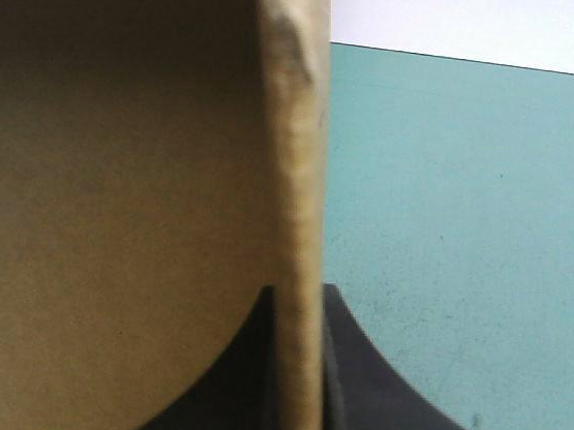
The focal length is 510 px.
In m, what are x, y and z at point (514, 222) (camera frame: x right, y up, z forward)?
(0.203, -0.007, 0.457)

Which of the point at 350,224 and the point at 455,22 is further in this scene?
the point at 455,22

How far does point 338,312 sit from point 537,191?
16.87 inches

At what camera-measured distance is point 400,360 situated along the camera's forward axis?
1.348ft

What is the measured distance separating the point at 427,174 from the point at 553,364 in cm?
18.9

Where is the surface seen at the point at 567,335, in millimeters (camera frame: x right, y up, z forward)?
(221, -95, 410)

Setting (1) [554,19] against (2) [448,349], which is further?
(1) [554,19]

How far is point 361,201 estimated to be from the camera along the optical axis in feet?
1.57

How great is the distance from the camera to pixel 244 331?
97mm

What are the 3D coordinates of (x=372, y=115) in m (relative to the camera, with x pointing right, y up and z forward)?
(0.089, 0.103, 0.523)

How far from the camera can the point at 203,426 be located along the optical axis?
2.66 inches

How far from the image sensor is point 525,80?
1.741 ft

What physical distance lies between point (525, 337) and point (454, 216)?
11.5 cm

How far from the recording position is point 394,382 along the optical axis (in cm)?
8.1

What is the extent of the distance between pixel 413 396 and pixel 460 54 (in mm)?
549

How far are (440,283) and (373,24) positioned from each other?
30.6 cm

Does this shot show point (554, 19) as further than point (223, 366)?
Yes

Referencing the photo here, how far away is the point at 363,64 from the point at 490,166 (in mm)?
177

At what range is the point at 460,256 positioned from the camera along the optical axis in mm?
446

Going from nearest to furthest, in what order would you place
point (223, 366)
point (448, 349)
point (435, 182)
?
point (223, 366) → point (448, 349) → point (435, 182)

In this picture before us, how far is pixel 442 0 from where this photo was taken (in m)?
0.55

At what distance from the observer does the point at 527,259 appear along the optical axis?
0.44 m

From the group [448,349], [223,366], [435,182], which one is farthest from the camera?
[435,182]
